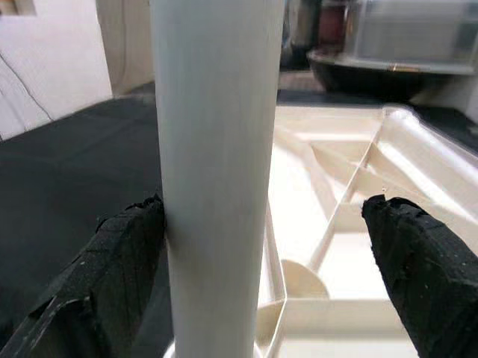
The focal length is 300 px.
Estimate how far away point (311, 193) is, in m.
0.33
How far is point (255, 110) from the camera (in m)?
0.08
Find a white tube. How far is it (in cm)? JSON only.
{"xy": [218, 46], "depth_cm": 7.3}
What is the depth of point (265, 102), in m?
0.09
